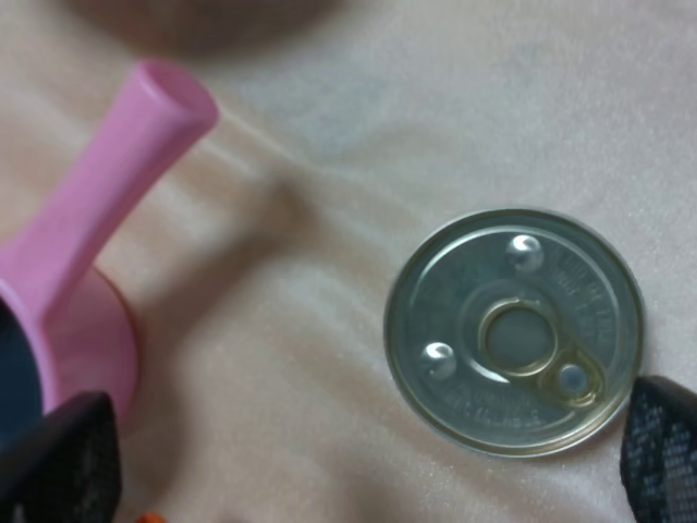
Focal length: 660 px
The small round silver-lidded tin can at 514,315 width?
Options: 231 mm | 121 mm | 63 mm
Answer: 63 mm
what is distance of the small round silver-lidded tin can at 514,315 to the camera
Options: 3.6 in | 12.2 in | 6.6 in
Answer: 6.6 in
